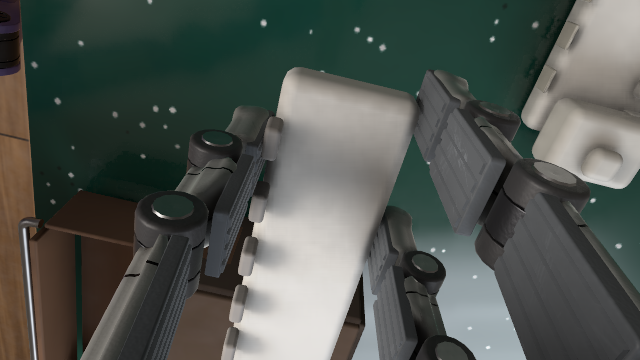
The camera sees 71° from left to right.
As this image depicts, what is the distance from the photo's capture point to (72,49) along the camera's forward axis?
452 mm

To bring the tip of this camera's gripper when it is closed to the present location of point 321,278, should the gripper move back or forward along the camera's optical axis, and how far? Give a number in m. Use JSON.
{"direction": "forward", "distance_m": 0.026}

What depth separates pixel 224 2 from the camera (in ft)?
1.392

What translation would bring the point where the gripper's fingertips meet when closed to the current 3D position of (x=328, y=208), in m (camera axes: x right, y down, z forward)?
(-0.001, 0.011, 0.011)

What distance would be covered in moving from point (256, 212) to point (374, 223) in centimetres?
4.2

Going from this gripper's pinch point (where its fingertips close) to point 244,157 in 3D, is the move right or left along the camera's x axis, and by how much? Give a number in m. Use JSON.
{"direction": "left", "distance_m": 0.024}

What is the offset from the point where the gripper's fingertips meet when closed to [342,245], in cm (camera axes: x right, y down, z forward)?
(0.5, 2.5, 1.9)

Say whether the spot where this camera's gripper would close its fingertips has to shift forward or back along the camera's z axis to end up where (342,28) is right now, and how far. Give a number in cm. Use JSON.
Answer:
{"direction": "forward", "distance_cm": 28.3}

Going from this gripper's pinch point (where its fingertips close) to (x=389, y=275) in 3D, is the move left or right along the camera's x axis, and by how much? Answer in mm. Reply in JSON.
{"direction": "right", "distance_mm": 18}

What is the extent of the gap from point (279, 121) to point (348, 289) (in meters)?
0.075

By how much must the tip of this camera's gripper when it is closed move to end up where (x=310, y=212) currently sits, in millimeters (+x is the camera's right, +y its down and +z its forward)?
(-7, 12, 12)

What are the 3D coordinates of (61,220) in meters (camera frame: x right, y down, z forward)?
(-0.260, 0.041, 0.456)

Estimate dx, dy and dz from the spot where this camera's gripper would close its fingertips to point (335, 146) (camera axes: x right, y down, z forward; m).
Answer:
(0.001, -0.010, -0.001)

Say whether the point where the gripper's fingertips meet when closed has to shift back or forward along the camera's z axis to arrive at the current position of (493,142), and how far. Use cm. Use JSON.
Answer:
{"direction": "back", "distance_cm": 4.5}

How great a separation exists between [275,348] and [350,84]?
11.8 centimetres

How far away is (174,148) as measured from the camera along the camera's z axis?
49.9 cm

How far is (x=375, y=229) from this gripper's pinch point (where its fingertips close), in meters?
0.030

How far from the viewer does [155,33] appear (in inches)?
17.35

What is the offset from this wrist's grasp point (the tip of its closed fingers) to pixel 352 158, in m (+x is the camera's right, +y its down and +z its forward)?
(0.007, -0.006, 0.001)

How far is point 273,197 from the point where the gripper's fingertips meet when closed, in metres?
0.023
